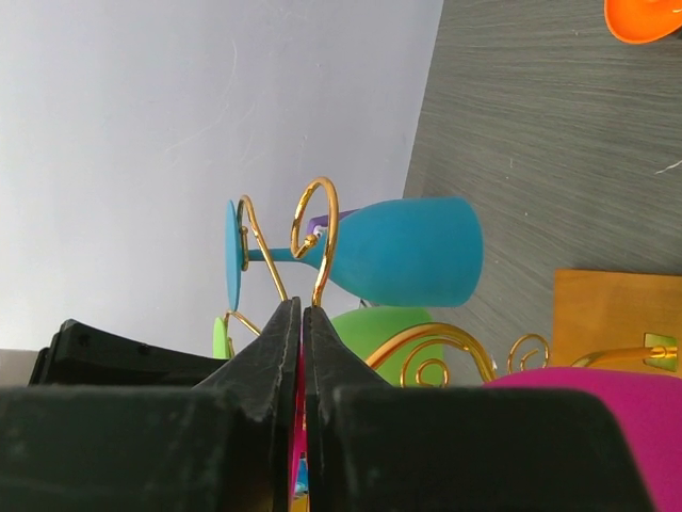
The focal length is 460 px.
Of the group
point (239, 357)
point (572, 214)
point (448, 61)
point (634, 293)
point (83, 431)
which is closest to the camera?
point (83, 431)

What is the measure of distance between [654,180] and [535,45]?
219mm

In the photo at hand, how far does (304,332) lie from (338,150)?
0.740 meters

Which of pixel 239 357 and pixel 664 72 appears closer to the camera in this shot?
pixel 239 357

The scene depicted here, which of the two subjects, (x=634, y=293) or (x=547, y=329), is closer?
(x=634, y=293)

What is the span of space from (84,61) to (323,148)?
15.42 inches

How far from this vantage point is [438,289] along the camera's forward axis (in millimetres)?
319

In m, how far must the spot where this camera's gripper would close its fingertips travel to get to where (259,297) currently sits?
0.760

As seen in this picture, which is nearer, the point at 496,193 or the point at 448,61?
the point at 496,193

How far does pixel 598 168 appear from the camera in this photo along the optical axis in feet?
1.477

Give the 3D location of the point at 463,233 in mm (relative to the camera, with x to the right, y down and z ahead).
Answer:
(81, -15, 313)

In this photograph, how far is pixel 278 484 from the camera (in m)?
0.063

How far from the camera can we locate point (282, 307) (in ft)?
0.432

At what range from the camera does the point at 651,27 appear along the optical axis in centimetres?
37.8

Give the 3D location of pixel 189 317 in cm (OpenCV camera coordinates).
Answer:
(-29.1, 11.7, 86.0)

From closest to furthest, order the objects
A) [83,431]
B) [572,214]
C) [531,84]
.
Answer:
[83,431], [572,214], [531,84]

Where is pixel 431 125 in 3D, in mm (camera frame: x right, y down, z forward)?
(139, -205, 731)

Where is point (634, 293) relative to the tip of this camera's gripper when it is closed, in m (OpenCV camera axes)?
(0.254, 0.014, 0.244)

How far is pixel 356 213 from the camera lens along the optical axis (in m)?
0.322

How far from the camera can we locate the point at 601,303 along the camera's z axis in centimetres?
42.1

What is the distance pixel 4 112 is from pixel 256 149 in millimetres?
372

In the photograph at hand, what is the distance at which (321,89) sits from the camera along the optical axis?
76.8 centimetres

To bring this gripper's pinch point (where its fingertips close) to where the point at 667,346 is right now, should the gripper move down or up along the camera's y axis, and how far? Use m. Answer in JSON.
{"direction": "down", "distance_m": 0.052}

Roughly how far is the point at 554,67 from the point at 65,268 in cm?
76.8

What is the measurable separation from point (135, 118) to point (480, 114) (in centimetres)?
50.6

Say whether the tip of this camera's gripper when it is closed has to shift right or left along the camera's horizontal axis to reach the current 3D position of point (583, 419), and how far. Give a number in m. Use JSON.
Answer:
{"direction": "right", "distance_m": 0.031}

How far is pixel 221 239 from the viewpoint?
81.8cm
